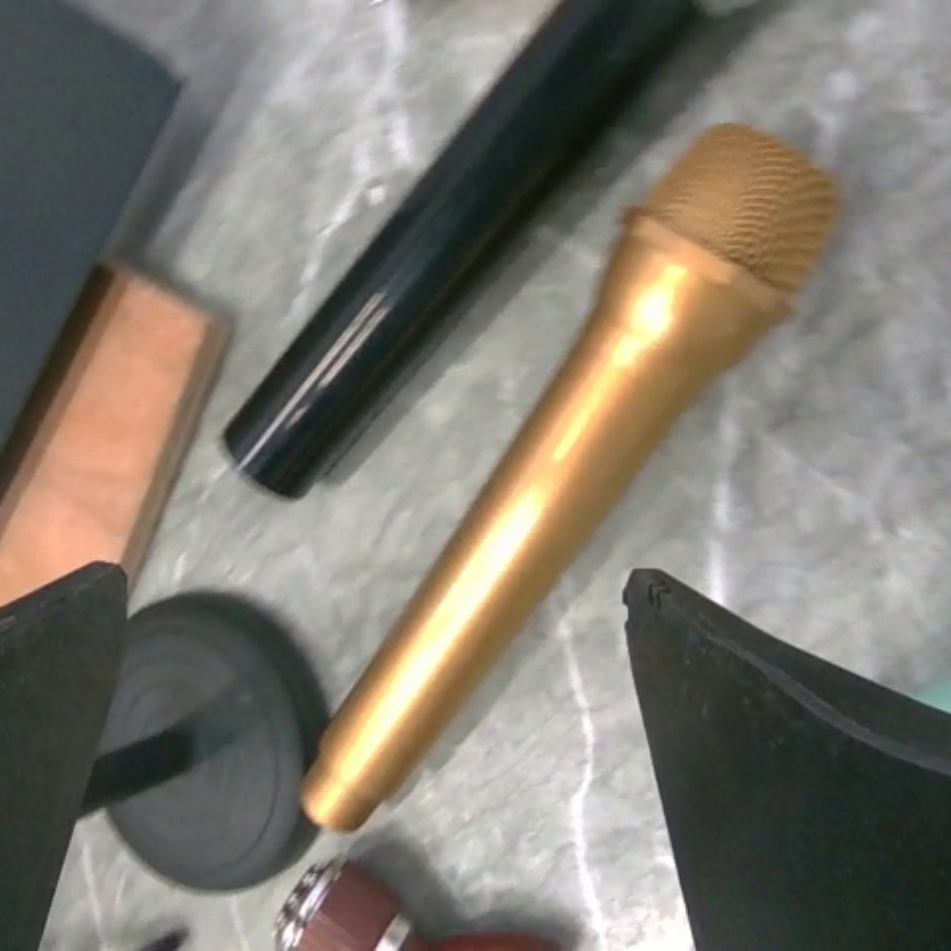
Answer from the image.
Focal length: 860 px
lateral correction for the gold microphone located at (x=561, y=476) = right
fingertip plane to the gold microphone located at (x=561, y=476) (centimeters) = 6.6
